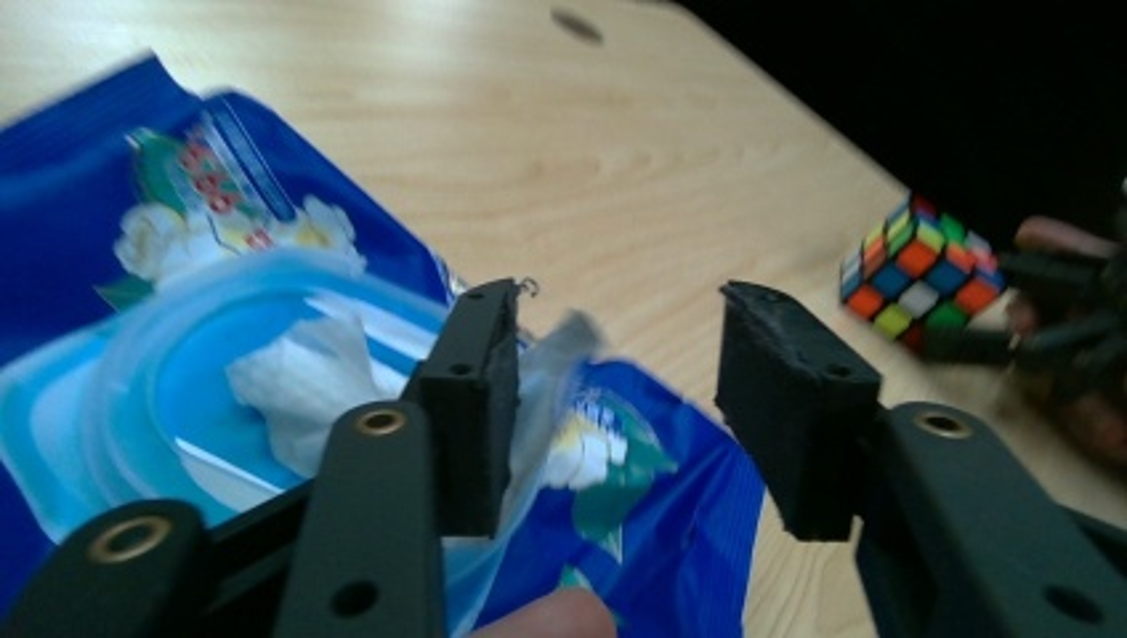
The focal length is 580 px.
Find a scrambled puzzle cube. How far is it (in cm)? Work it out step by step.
Location: (921, 277)
Edge pixels: (872, 230), (964, 322)
Size in pixels = √((964 - 872)² + (322 - 230)²) = 130 px
Real size ≈ 7.1 cm
Depth = focal length · real size / size in pixels = 580 · 7.1 / 130 = 31.7 cm
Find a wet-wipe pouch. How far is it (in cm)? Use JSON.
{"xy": [200, 251], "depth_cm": 13.1}
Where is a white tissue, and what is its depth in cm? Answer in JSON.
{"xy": [304, 378], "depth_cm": 11.5}
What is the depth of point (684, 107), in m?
0.447
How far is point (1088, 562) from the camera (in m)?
0.048
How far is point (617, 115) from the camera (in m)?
0.382
